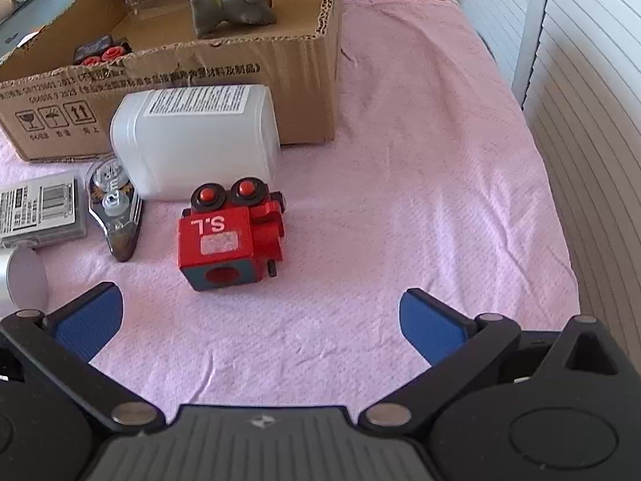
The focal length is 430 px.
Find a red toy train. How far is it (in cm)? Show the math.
Location: (230, 232)
Edges: (225, 189), (239, 284)
Size in pixels = √((239 − 225)² + (284 − 189)²) = 96 px
Actual size ≈ 4.9 cm
Depth = focal length × actual size / size in pixels = 430 × 4.9 / 96 = 21.9 cm
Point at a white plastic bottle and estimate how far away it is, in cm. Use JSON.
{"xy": [176, 140], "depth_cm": 21.9}
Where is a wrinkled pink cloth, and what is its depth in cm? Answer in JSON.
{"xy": [429, 190], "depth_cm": 23.2}
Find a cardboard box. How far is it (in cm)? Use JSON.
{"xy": [53, 109], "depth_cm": 26.9}
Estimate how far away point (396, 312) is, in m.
0.189
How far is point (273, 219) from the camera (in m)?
0.213
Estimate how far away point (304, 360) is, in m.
0.182
